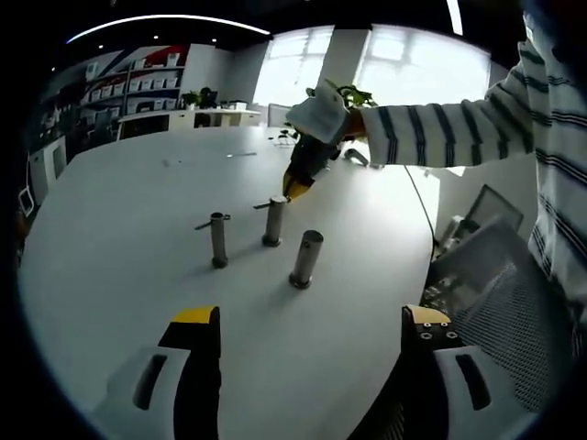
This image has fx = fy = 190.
Of point (258, 110) and point (333, 313), the one with the larger depth is point (258, 110).
The distance of point (426, 164) from point (227, 125) is about 3.747 meters.
Going straight from point (216, 196) to point (333, 313) covers 0.273 meters.
